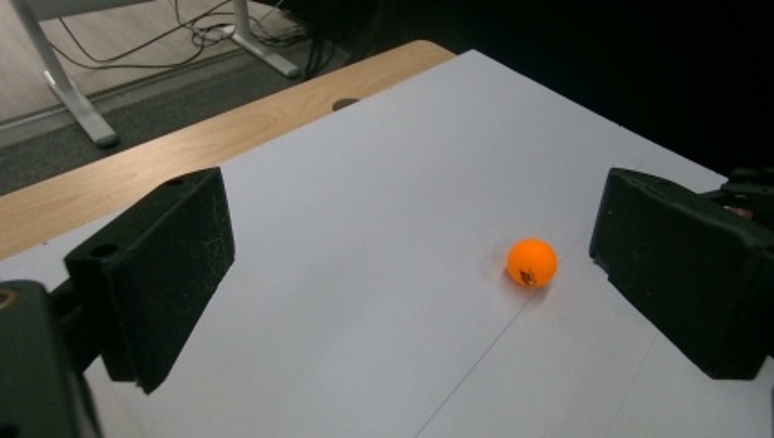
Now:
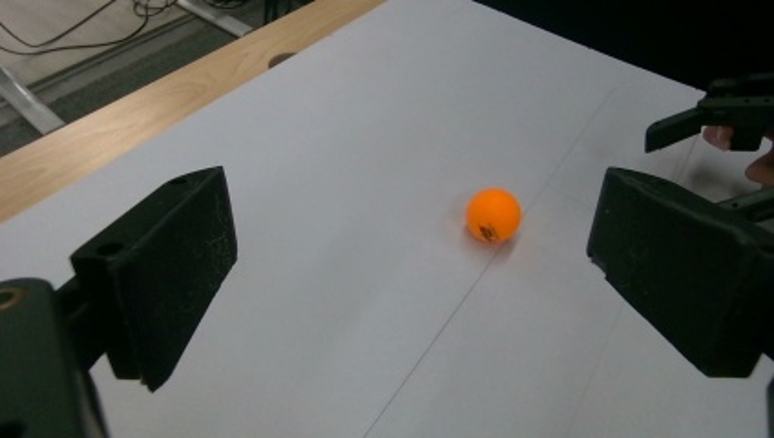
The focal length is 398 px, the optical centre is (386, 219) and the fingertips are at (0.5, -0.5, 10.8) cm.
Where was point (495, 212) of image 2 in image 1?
[535, 259]
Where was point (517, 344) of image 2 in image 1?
[550, 378]
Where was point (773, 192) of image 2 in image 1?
out of view
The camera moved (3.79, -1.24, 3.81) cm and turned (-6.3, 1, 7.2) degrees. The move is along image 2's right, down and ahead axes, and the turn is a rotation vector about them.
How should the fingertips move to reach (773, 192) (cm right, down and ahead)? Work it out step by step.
Same point in image 1: out of view, so can't triangulate
Depth by eye ≈ 24.1 cm
Right of the camera ≈ 23.6 cm
Down from the camera ≈ -1.6 cm
Offset = (right, down, depth) − fingertips = (23.6, -1.6, 24.1) − (0.5, -0.5, 10.8) = (23.1, -1.1, 13.3) cm
Would the fingertips close on that exact spot? no
